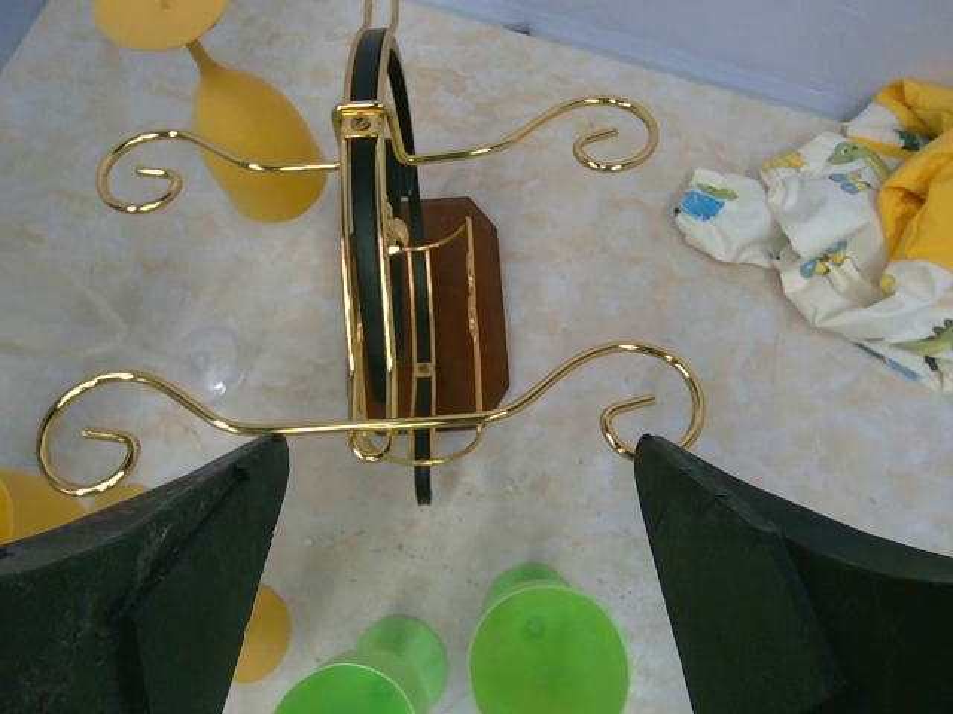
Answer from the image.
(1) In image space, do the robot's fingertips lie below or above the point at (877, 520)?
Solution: In the frame, the robot's fingertips are above the point at (877, 520).
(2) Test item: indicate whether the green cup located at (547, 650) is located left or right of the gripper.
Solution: The answer is right.
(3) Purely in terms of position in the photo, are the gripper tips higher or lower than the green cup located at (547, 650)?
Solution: The gripper tips are higher in the photo.
